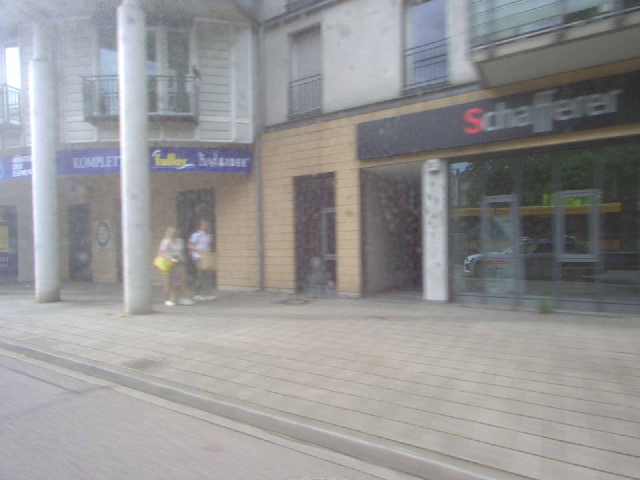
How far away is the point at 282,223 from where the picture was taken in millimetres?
10417

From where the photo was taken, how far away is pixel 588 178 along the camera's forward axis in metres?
12.5

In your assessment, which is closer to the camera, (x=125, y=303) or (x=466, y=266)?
(x=125, y=303)

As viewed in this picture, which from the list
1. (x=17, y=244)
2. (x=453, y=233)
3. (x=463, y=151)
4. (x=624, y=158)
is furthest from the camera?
(x=17, y=244)

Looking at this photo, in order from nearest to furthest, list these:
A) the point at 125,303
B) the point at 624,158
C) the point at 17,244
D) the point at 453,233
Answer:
the point at 453,233, the point at 125,303, the point at 624,158, the point at 17,244

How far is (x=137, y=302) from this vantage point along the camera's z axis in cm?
768

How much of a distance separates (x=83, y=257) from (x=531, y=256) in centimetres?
1813

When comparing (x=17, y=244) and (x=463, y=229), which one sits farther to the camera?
(x=17, y=244)

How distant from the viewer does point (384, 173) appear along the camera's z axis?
32.6 ft

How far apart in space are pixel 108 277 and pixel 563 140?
14.8 metres

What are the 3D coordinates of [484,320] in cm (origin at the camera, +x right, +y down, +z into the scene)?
(279, 132, 667)

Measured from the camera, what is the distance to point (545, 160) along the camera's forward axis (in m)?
11.7

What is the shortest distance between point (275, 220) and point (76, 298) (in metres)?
5.50

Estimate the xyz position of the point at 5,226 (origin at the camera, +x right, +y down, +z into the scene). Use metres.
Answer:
(-12.29, -0.50, 15.29)

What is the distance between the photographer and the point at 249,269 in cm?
1103

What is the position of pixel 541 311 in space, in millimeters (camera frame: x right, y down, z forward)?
(4020, 1245, 7148)

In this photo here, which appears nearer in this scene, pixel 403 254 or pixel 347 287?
pixel 347 287

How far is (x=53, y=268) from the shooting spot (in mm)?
9760

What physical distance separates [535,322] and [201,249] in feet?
23.5

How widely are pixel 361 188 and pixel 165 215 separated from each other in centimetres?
708

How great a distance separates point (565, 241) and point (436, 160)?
2846 mm

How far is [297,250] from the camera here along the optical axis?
1040 centimetres

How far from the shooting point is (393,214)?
1109 centimetres
